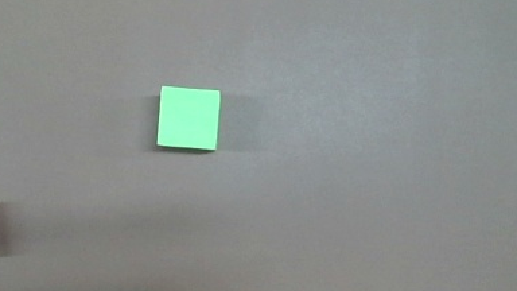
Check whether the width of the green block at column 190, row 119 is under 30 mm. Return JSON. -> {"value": false}
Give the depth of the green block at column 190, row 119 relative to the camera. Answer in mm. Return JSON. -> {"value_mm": 537}
